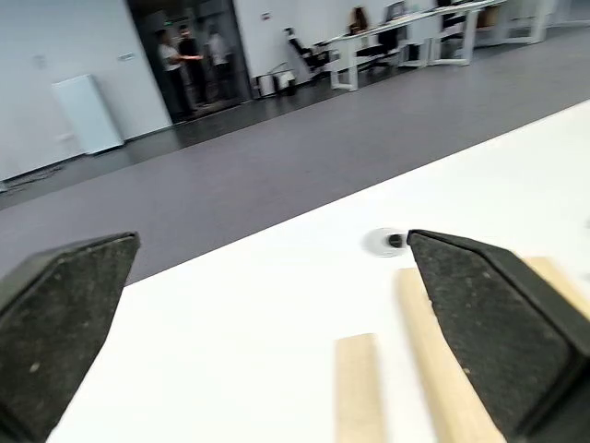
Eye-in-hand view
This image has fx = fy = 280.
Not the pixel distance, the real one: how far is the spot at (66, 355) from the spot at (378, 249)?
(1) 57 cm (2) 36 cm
2
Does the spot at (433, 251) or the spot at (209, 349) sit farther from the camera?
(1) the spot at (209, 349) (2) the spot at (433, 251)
1
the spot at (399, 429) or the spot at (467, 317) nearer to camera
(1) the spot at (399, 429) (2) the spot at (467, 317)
2
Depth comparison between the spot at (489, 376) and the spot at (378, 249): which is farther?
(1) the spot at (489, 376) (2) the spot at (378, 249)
2
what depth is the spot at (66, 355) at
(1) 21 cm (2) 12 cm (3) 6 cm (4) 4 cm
3
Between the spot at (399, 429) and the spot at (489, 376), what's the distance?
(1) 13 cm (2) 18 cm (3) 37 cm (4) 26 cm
2
